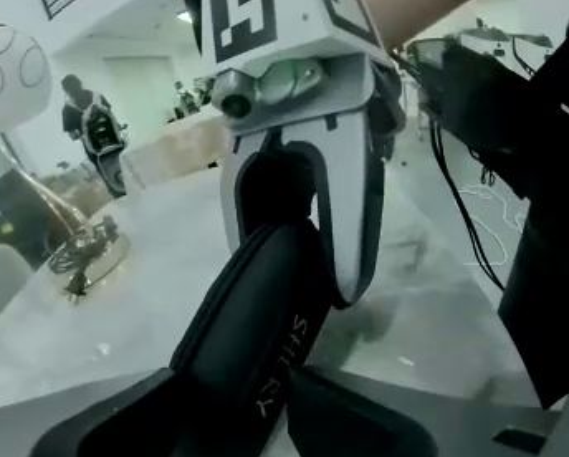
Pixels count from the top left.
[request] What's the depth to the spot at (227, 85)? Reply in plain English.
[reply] Somewhere near 12.9 centimeters.
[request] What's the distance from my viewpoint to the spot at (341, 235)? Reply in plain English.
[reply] Roughly 12.3 centimeters from the viewpoint.
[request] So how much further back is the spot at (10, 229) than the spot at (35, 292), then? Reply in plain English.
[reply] Approximately 118.1 centimeters.
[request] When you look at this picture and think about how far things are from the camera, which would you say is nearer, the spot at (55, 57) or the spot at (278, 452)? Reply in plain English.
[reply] The spot at (278, 452) is closest.
